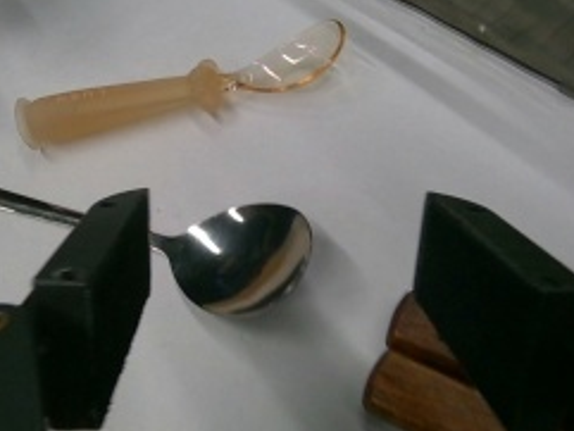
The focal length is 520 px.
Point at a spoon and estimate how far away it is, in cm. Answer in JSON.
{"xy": [63, 117], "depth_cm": 19.7}
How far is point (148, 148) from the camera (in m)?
0.20
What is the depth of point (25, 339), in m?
0.06
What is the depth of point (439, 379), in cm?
12.0
